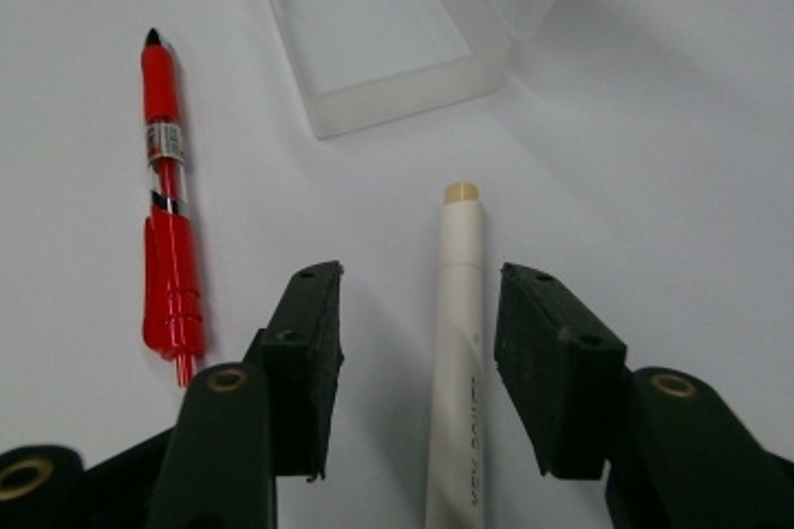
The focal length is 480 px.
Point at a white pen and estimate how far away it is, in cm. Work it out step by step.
Pixel: (459, 331)
Opposite edges: (435, 355), (484, 355)
Apparent span = 484 − 435 = 49 px
Actual span ≈ 1.3 cm
Depth = focal length × actual span / apparent span = 480 × 1.3 / 49 = 12.7 cm
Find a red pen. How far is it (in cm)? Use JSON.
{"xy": [168, 236], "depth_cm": 14.3}
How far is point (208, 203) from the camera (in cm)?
15.9
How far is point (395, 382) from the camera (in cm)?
12.9
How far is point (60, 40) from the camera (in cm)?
20.2
